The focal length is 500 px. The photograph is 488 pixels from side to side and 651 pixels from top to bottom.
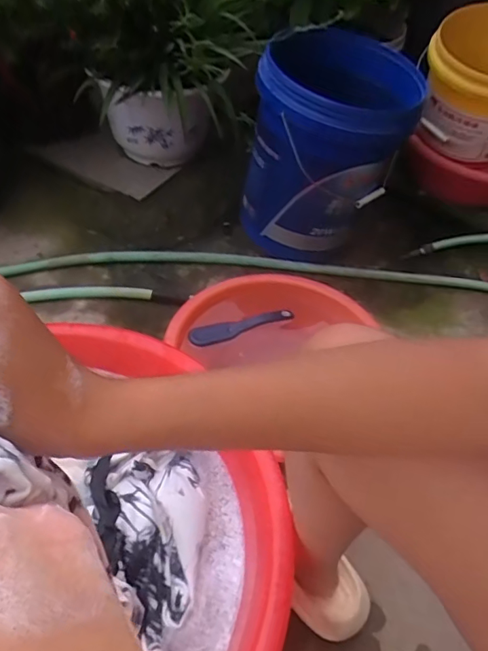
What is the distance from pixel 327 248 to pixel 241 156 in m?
0.273

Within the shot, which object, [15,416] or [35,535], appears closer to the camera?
[35,535]

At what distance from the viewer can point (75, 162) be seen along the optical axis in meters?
1.189

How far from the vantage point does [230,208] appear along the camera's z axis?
112.2 centimetres

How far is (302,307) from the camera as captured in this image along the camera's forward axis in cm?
89.9

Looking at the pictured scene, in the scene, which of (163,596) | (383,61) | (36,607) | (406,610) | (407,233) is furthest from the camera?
(407,233)

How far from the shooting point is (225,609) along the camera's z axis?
22.02 inches

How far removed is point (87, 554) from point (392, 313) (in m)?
0.947

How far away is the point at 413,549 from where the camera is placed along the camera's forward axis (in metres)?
0.357

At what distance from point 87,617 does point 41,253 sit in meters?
0.985

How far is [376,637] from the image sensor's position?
642 mm

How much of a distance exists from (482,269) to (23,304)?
110.3 cm

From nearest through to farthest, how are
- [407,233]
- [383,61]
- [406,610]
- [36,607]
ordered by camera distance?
[36,607]
[406,610]
[383,61]
[407,233]

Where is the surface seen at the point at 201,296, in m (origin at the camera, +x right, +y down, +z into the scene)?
(-0.077, -0.052, 0.895)

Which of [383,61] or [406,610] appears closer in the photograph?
[406,610]

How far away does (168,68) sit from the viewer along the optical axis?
1000mm

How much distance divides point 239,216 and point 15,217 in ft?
1.633

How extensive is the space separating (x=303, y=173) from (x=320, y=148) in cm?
5.5

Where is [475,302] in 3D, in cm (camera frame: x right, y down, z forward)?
(49.2, -4.8, 106.0)

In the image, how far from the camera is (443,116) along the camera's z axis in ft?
3.378

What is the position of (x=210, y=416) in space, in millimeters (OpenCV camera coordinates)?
(-16, 43, 234)

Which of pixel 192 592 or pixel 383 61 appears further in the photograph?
pixel 383 61

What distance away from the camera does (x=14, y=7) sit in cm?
87.9
